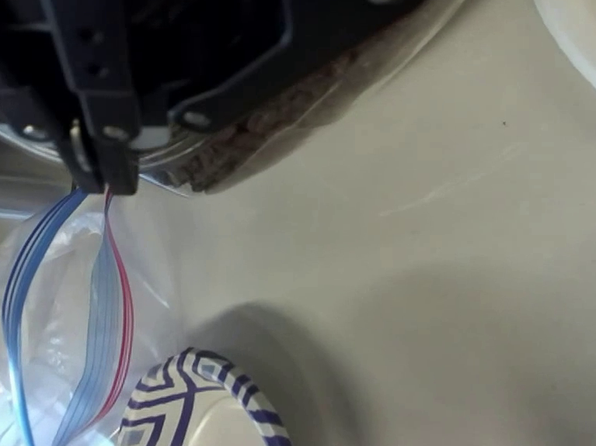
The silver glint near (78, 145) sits 13.2 cm from the camera.
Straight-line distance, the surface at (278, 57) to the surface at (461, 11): 16.5 cm.
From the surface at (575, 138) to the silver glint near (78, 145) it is 16.6 cm.
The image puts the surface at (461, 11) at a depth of 23.9 cm.
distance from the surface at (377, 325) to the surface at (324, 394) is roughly 4.5 cm
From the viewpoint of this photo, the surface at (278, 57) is 10.0 cm away.
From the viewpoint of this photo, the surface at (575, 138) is 21.0 cm away.
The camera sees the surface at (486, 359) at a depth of 22.6 cm.
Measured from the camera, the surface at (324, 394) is 27.4 cm away.
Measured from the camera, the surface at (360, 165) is 26.9 cm away.
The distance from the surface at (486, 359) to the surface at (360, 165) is 9.8 cm.
